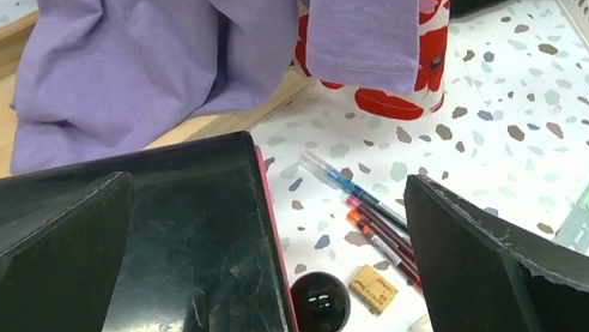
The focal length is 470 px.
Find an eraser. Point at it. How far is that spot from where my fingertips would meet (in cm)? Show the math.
Where the fingertips would meet: at (269, 184), depth ≈ 14.8 cm
Eraser: at (368, 285), depth ≈ 36.0 cm
Forward = object depth − fingertip depth = 36.0 − 14.8 = 21.2 cm
Right of the fingertips ≈ 6.5 cm
Down from the fingertips ≈ 11.4 cm
Total distance = √(forward² + right² + down²) = √(21.2² + 6.5² + 11.4²) = 24.9 cm
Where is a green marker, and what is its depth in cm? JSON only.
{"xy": [578, 229], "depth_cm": 39.1}
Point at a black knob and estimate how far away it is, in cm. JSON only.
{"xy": [320, 295], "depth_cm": 21.5}
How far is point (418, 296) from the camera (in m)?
0.367
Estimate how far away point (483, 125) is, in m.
0.462
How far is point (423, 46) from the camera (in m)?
0.304
